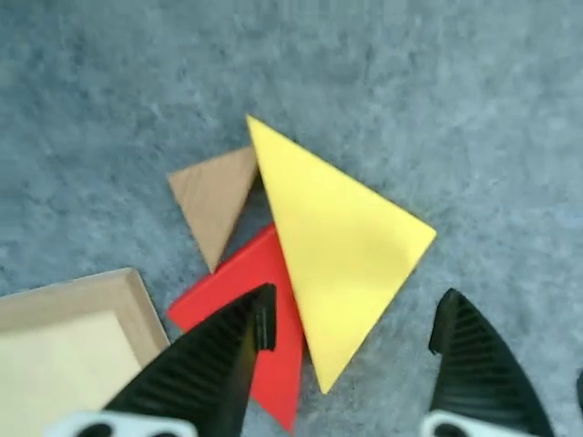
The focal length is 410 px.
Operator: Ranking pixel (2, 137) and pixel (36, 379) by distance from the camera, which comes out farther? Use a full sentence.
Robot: Depth comparison of pixel (2, 137) and pixel (36, 379): the farther is pixel (36, 379).
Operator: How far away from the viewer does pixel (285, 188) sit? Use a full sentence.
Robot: The image puts pixel (285, 188) at a depth of 0.119 meters.
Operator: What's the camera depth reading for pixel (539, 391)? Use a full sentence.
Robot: From the lens, pixel (539, 391) is about 0.157 meters away.
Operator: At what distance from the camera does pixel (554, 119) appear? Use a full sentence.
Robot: In camera coordinates, pixel (554, 119) has a depth of 0.124 meters.
